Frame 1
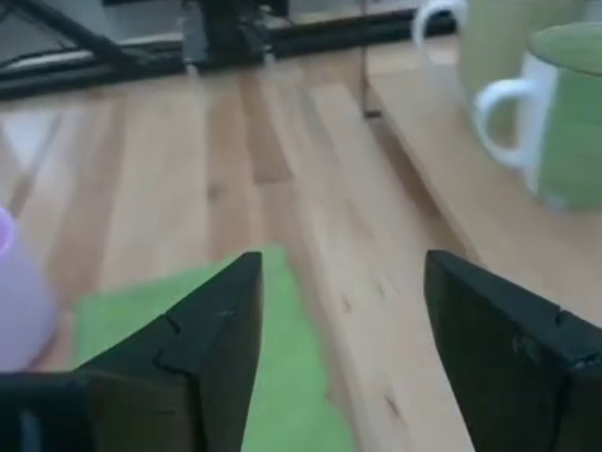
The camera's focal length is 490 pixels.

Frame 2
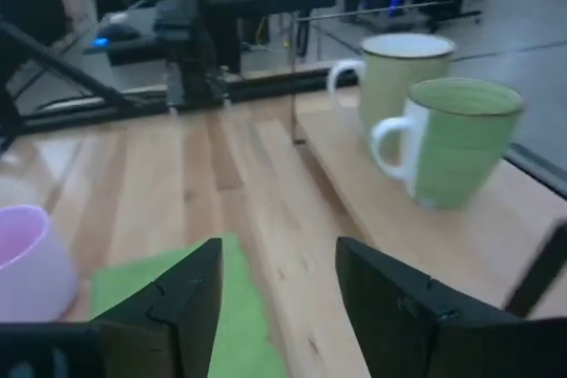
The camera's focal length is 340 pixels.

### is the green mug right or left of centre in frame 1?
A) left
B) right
B) right

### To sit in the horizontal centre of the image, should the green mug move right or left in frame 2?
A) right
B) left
B) left

